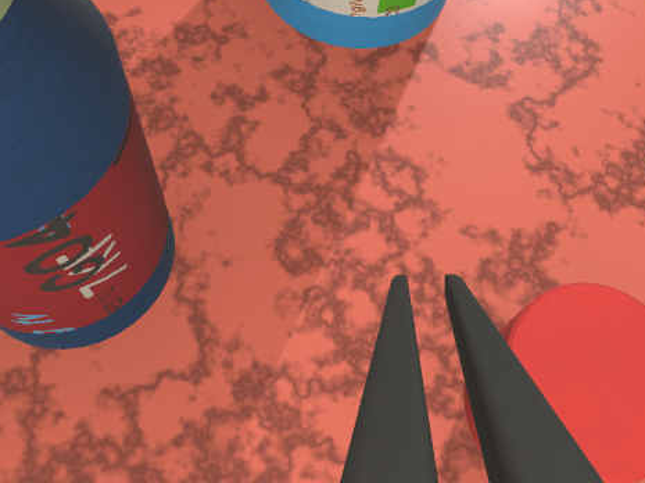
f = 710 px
If I want the jaws centered on the cylinder vertically in the wrist view, how far up or down do I go?
[a] down 2.9 cm [b] up 2.9 cm
Answer: [a]
I'm the arm. In my wrist camera, how far is the bottle at (27, 131) above or below where I'm pointing?
[a] up 2.8 cm [b] down 2.8 cm
Answer: [a]
For alignment with the cylinder, is a rightward move of the end effector required?
[a] Yes [b] No
Answer: [a]
How far should I advance the hand so its fingertips are level with the cylinder?
Answer: 1.8 cm
Is the bottle at (27, 131) left or right of the gripper, and by how much?
[a] right 5.5 cm [b] left 5.5 cm
Answer: [b]
